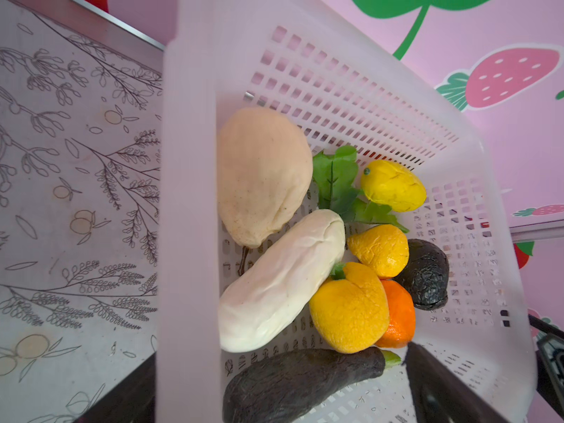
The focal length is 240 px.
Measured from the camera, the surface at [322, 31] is 140 mm away.
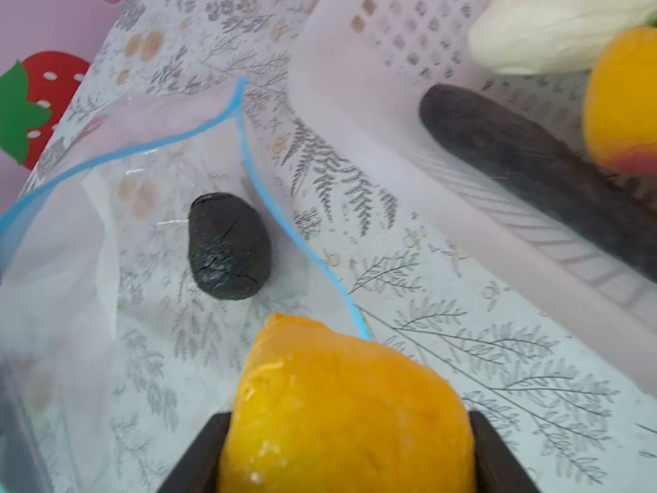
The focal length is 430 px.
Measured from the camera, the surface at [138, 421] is 375 mm away.
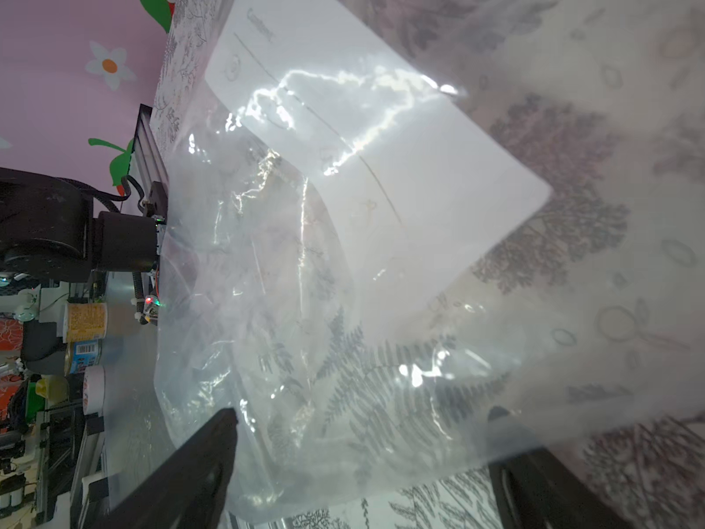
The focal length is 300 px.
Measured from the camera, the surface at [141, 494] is 65 mm away.
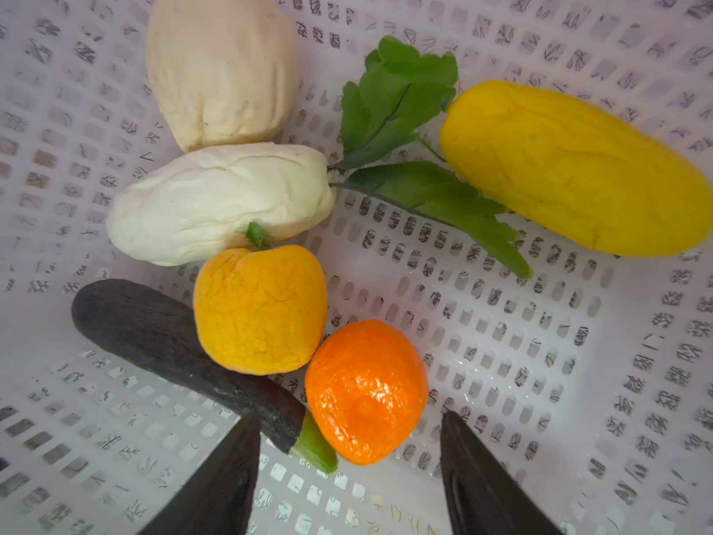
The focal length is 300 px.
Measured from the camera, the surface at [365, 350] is 139 mm away.
